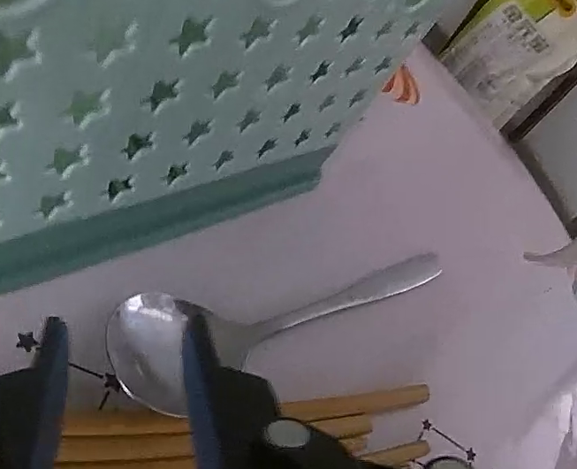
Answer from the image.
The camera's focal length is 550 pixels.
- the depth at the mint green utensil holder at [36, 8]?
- Approx. 74 millimeters
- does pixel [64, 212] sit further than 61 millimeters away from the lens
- Yep
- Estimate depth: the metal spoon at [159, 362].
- Approx. 145 millimeters
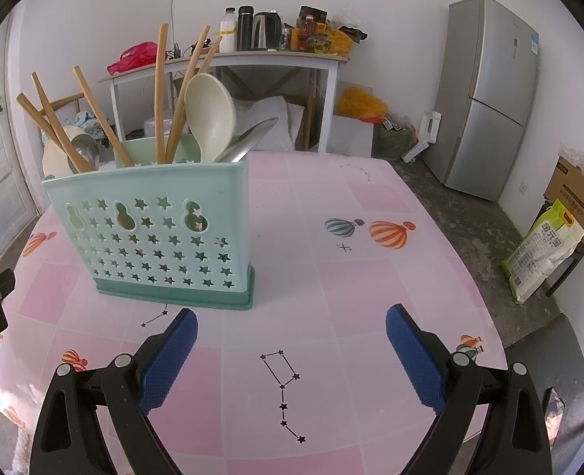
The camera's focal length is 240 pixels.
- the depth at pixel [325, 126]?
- Approx. 869 millimeters
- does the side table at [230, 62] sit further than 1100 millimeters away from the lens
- Nope
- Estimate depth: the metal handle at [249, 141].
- Approx. 149 millimeters
